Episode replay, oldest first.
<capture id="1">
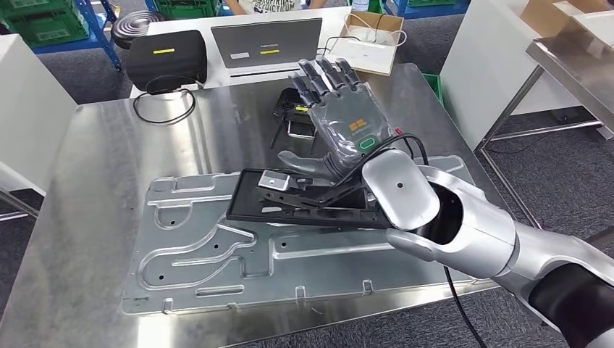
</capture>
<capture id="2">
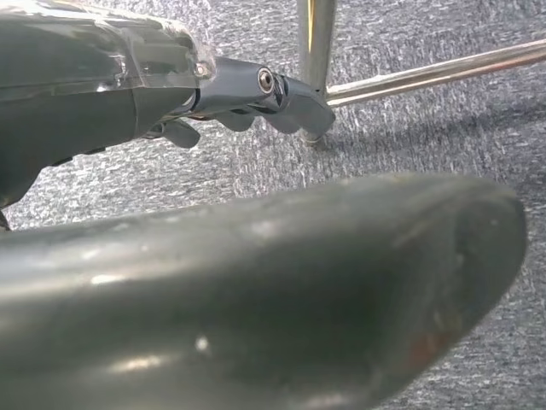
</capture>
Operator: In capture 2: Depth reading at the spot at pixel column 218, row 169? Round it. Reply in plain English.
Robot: 59cm.
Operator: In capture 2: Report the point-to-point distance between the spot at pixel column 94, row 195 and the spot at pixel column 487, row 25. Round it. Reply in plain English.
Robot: My estimate is 69cm.
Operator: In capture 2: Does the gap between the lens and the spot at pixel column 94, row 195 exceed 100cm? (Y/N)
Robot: N.
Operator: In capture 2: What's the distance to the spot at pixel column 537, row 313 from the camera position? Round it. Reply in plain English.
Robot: Maybe 55cm.
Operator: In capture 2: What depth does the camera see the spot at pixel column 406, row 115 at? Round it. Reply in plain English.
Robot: Looks like 59cm.
